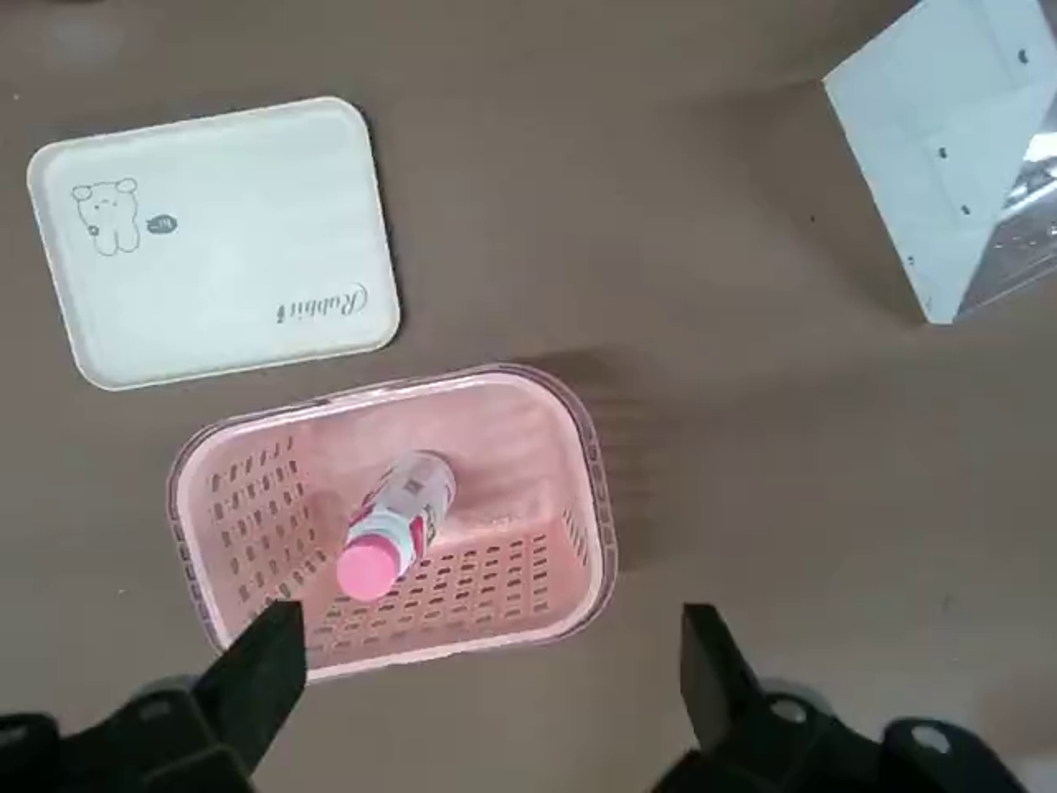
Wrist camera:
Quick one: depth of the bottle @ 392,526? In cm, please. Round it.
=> 43 cm.
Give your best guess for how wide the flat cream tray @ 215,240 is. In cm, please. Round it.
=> 31 cm.
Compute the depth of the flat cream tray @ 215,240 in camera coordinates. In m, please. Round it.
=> 0.57 m.
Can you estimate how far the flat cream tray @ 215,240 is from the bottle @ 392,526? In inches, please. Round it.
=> 13 in.
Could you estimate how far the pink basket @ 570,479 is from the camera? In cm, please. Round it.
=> 45 cm.
